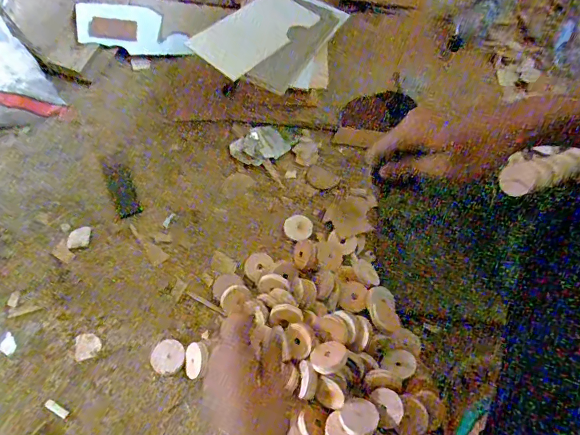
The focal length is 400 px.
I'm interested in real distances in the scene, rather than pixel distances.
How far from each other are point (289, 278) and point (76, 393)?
0.358 m

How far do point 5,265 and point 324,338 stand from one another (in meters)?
0.567

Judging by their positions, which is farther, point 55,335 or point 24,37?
point 24,37

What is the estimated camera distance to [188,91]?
874 mm

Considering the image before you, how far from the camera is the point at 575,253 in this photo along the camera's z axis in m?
0.411

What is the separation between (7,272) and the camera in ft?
2.245

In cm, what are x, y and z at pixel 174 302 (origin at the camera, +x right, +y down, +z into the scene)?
(-19.1, 14.1, 65.9)

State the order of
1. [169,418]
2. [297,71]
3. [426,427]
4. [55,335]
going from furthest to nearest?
[297,71], [55,335], [169,418], [426,427]

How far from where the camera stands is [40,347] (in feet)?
2.029

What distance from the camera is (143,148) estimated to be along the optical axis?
81.7cm

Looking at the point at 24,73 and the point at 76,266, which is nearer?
the point at 76,266

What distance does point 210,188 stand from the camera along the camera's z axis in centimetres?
76.4

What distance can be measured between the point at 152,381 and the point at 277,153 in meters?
0.458

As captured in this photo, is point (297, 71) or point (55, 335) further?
point (297, 71)

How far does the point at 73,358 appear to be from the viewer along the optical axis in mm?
614

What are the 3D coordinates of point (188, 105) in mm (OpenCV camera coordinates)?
(-219, -240, 852)

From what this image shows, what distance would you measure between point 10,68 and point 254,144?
47.5 centimetres

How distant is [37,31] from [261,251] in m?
0.626

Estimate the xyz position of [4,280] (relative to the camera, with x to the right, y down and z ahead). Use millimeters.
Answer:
(-488, 108, 677)

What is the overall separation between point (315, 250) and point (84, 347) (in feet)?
1.319

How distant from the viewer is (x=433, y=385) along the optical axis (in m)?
0.533

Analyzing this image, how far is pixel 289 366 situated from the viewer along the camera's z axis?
1.873 feet

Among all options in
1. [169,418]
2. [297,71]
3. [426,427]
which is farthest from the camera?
[297,71]
